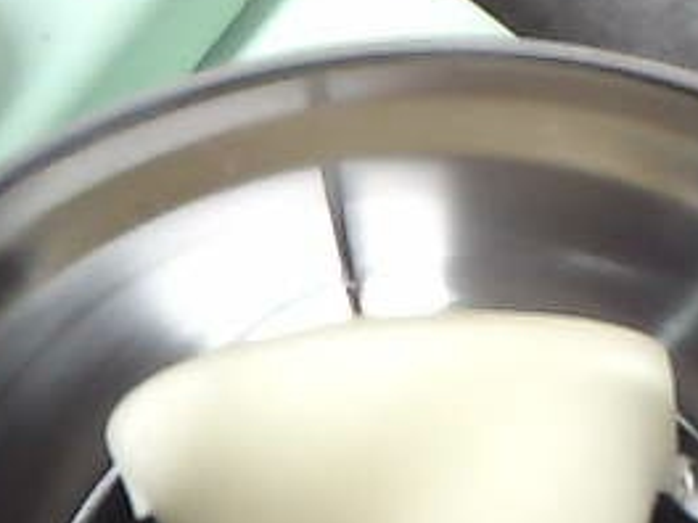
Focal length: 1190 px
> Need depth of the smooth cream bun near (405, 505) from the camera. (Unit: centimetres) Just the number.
10.2
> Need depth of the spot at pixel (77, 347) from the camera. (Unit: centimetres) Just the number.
13.1
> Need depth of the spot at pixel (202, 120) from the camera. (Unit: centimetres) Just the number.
11.4
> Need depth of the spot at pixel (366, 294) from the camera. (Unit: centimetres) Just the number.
13.9
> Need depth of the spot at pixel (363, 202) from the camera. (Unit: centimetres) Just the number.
12.9
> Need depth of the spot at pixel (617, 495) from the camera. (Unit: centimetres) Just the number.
10.3
